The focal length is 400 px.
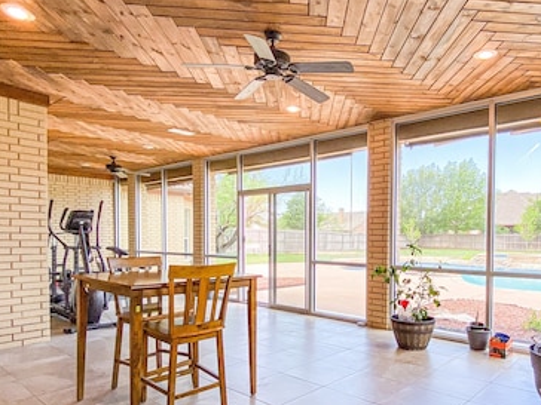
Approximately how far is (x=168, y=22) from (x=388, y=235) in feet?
10.8

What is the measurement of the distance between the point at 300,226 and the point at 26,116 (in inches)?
141

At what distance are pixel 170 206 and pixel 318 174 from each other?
13.9 ft

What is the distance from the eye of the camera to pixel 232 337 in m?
4.70

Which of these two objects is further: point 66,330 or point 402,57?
point 66,330

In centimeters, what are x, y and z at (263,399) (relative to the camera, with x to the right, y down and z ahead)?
(-4, 146, 284)

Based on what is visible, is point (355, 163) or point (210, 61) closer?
point (210, 61)

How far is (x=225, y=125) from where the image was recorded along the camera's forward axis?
584 centimetres

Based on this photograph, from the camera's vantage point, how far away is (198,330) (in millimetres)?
2723

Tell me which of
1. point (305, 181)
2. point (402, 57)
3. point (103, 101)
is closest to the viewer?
point (402, 57)

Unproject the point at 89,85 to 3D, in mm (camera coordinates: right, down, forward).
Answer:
(-1726, -1129, 4559)

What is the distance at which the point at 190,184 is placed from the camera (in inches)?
337

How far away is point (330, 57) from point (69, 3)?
1832mm

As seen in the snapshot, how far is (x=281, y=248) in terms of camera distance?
661 cm

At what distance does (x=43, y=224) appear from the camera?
5.01 m

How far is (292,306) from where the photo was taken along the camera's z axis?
6.37 metres

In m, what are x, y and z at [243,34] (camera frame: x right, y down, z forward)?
(-0.14, -1.12, 2.95)

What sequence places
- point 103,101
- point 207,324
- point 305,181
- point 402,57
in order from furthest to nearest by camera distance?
point 305,181
point 103,101
point 402,57
point 207,324

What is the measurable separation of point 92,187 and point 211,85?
22.6ft

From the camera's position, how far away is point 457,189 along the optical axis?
446 centimetres

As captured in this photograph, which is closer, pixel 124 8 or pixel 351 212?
pixel 124 8

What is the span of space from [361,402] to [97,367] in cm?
245

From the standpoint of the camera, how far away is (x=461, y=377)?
3.01 metres
